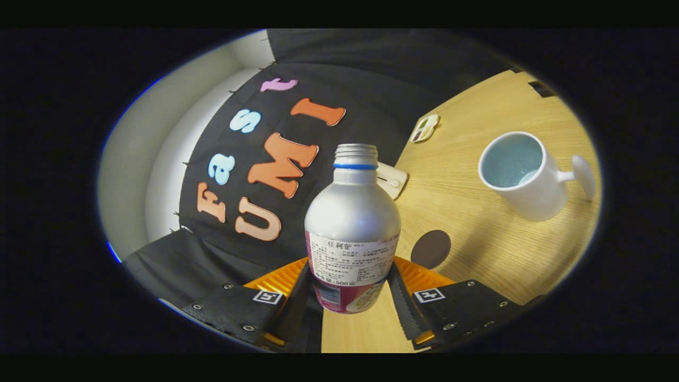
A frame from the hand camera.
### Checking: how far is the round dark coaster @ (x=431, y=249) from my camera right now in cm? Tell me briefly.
Its depth is about 31.4 cm.

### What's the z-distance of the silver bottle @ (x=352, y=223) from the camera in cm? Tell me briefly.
Approximately 9.3 cm.

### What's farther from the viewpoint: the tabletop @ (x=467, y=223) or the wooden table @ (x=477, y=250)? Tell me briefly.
The tabletop is farther.

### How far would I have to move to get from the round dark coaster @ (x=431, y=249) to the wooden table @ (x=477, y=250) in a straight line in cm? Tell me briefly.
Around 11.4 cm, point to point.

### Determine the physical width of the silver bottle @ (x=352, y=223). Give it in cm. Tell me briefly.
Looks like 6.0 cm.

